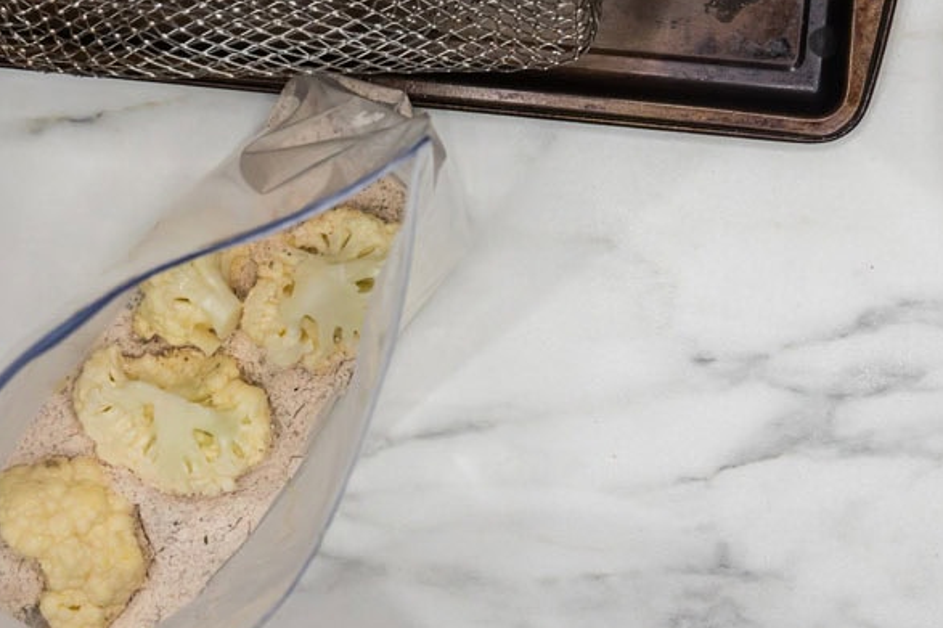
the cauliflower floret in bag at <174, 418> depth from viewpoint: 61.0 cm.
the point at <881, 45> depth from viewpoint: 64.1 cm.
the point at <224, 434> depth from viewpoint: 61.2 cm.
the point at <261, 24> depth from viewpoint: 62.5 cm.
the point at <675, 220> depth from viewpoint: 65.9 cm.
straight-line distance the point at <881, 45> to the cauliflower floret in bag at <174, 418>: 23.8 cm.
